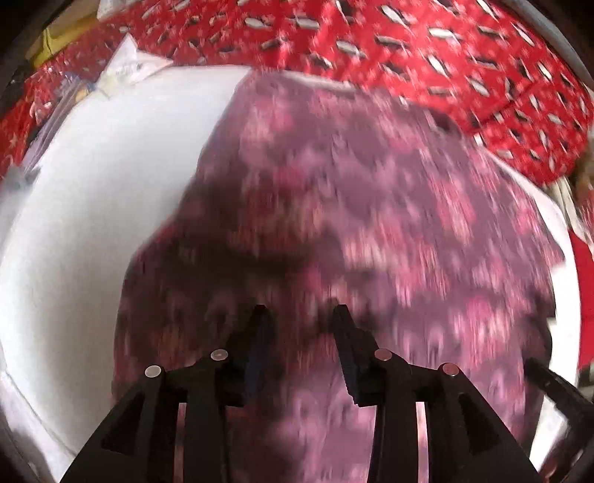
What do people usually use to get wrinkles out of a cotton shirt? An iron or a steamer
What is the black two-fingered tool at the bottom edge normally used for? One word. Grasping
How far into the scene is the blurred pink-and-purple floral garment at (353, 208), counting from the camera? Roughly 6.8 in.
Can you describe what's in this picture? Black gripper fingers are over a blurry purple fabric with a pink floral pattern, lying on a white surface with red patterned cloth behind it.
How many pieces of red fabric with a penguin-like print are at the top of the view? There is one piece of red printed fabric at the top.
